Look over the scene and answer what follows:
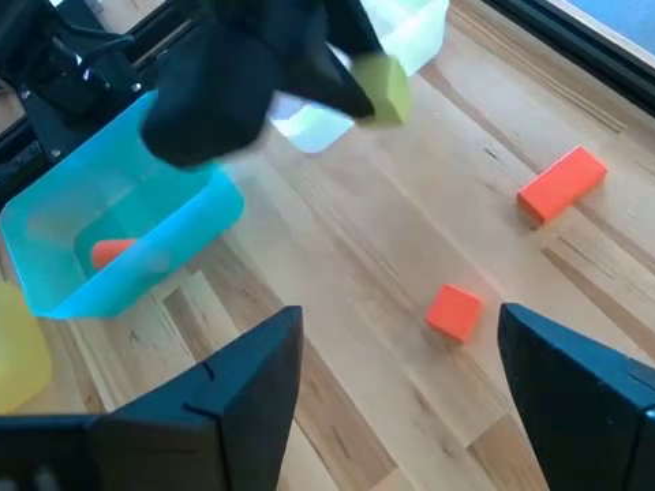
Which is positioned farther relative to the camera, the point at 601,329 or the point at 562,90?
the point at 562,90

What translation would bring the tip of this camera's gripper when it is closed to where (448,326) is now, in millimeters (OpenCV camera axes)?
(63, 37, 189)

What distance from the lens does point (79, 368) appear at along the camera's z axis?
1.354 ft

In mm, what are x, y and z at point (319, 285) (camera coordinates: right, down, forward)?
(-6, 33, 369)

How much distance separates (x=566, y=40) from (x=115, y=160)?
420mm

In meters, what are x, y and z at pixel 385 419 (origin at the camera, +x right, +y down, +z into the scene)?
(0.042, 0.127, 0.319)

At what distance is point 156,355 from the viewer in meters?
0.394

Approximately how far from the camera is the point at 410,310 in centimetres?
33.9

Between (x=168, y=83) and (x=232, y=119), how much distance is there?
0.047m

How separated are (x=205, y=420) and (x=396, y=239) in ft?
1.026

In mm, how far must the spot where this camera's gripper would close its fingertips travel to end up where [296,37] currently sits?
136

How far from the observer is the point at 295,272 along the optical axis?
1.245ft

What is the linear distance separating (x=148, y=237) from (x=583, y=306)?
32.8 centimetres

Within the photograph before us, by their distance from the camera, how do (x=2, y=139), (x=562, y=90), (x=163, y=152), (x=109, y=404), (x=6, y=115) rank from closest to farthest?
(x=163, y=152), (x=562, y=90), (x=109, y=404), (x=2, y=139), (x=6, y=115)

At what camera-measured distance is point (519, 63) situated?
37.8 centimetres

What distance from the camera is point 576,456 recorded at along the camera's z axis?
7.1 cm

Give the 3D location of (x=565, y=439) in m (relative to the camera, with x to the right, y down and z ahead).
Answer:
(0.042, 0.034, 0.074)

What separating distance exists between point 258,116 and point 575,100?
30.4cm

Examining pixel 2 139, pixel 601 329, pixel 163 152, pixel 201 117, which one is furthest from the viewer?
pixel 2 139

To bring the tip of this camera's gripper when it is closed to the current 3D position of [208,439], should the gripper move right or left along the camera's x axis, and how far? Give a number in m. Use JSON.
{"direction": "left", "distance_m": 0.034}

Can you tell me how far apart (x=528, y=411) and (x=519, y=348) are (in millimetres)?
13

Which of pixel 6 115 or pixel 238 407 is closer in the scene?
pixel 238 407

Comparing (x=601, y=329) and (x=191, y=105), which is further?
(x=601, y=329)

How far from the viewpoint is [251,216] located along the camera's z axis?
1.349ft

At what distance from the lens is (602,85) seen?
348mm

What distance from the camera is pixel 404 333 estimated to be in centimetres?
33.4

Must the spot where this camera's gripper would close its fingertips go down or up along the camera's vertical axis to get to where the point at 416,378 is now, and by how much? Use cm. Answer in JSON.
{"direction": "down", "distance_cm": 7.9}
